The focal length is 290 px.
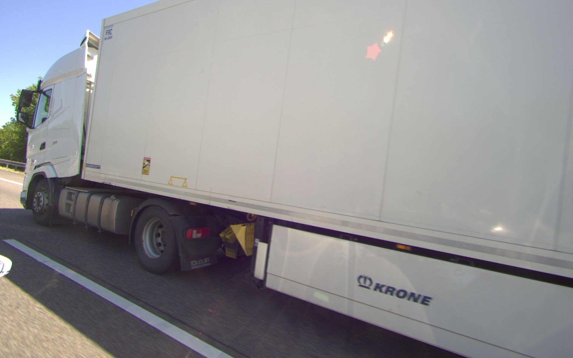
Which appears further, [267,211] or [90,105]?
[90,105]

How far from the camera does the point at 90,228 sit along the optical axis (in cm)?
574

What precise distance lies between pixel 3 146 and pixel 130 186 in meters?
42.6

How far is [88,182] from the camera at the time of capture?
5.36 m

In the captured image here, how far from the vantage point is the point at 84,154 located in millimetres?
5481

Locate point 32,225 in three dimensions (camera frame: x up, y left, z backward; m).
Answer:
(-0.80, 5.43, -6.27)

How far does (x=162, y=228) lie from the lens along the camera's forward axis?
460cm

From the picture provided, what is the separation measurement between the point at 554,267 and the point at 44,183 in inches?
328

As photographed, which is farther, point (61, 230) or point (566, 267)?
point (61, 230)

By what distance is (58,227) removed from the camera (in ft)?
19.2

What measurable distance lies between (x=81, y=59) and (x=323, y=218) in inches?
236

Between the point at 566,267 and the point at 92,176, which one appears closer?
the point at 566,267

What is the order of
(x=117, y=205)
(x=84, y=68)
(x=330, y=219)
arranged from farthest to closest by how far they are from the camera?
(x=84, y=68) > (x=117, y=205) > (x=330, y=219)

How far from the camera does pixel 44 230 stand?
6026mm

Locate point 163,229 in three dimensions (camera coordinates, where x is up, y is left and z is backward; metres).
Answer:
(-0.64, 1.95, -4.60)

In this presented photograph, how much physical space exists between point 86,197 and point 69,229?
0.77 metres

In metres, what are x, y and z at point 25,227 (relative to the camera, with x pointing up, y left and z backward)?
(-0.81, 5.41, -6.08)

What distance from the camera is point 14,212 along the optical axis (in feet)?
24.4

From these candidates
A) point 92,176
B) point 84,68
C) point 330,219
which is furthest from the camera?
point 84,68

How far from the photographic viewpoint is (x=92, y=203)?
209 inches

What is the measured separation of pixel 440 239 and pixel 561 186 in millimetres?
872

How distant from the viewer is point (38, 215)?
24.6 ft

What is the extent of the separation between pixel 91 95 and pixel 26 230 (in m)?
2.93
